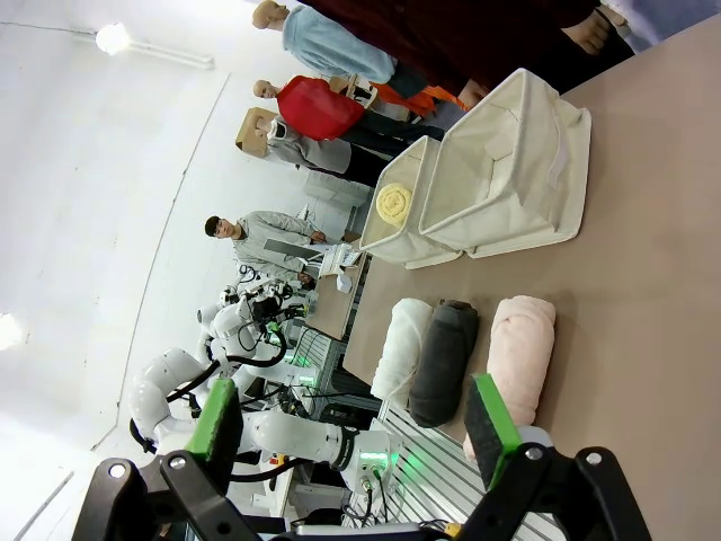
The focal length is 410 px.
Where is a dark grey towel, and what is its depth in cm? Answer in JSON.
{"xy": [442, 358], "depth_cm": 62.8}
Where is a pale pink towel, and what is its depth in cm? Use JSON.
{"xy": [513, 365], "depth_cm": 45.5}
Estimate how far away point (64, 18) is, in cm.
330.8
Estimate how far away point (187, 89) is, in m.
4.27
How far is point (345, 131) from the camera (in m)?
3.07
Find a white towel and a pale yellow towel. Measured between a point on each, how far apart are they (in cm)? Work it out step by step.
White towel: at (397, 348), depth ~ 78.1 cm
Pale yellow towel: at (393, 203), depth ~ 77.4 cm
Difference across the image ~ 27.9 cm
Depth difference = 78.1 - 77.4 = 0.7 cm
Total distance = sqrt(difference across the image**2 + depth difference**2) = sqrt(27.9**2 + 0.7**2) = 27.9 cm
